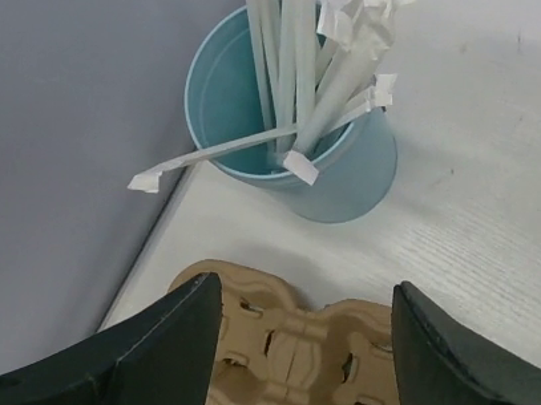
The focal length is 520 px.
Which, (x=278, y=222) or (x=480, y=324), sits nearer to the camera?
(x=480, y=324)

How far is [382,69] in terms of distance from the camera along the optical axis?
439mm

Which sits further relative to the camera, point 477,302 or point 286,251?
point 286,251

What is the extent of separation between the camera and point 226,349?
0.41 metres

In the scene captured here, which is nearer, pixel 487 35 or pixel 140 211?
pixel 487 35

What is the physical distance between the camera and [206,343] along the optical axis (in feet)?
0.45

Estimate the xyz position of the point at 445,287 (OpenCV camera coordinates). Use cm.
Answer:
(13.3, 6.4, 38.4)

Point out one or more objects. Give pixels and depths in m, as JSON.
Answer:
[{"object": "blue straw cup", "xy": [298, 130], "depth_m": 0.307}, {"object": "tan cup carrier", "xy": [303, 363], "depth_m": 0.352}]

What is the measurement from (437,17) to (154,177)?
0.993 feet

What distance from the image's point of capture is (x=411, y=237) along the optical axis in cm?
40.0

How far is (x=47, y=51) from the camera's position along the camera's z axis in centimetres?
34.0

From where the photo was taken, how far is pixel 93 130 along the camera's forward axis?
40.3 centimetres

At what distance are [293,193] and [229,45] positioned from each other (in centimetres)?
9.9

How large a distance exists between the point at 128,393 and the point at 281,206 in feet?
1.19

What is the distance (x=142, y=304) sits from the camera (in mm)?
472

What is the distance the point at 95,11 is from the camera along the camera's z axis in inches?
14.05

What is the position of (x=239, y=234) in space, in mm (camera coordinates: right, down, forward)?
(-25, 28, 450)
